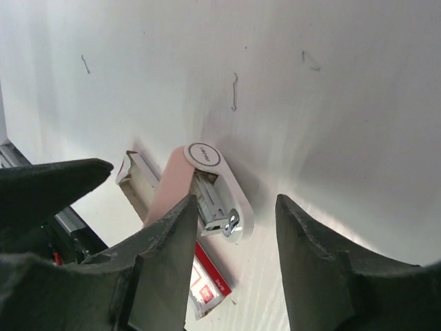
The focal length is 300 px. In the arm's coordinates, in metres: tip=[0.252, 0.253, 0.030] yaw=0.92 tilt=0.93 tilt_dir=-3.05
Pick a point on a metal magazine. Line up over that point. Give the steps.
Metal magazine: pixel (213, 207)
Where the gripper would land: (268, 186)
Gap right in the image ≈ -0.018 m
Gap up in the image ≈ -0.010 m
Image right, in the arm's axes = (cos(yaw), sin(yaw)) = (cos(0.92), sin(0.92)) = (0.606, 0.796)
Image up, in the arm's axes = (-sin(yaw), cos(yaw)) = (-0.796, 0.606)
Move = gap right × image right + gap up × image up = -0.018 × (0.606, 0.796) + (-0.010) × (-0.796, 0.606) = (-0.003, -0.020) m
Goal = tip + move = (0.252, 0.253) + (-0.003, -0.020) = (0.249, 0.233) m
Length of the move = √((-0.003)² + (-0.020)²) = 0.02022 m
Lined up to begin with (within 0.02 m)? 0.02022 ≥ 0.02, so no
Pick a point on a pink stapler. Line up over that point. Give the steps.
Pink stapler: pixel (201, 180)
Where the gripper would land: (268, 186)
Gap right in the image ≈ -0.031 m
Gap up in the image ≈ 0.003 m
Image right, in the arm's axes = (cos(yaw), sin(yaw)) = (cos(0.92), sin(0.92)) = (0.606, 0.796)
Image up, in the arm's axes = (-sin(yaw), cos(yaw)) = (-0.796, 0.606)
Move = gap right × image right + gap up × image up = -0.031 × (0.606, 0.796) + 0.003 × (-0.796, 0.606) = (-0.021, -0.023) m
Goal = tip + move = (0.252, 0.253) + (-0.021, -0.023) = (0.231, 0.230) m
Length of the move = √((-0.021)² + (-0.023)²) = 0.031 m
Lined up to begin with (within 0.02 m)? 0.031 ≥ 0.02, so no
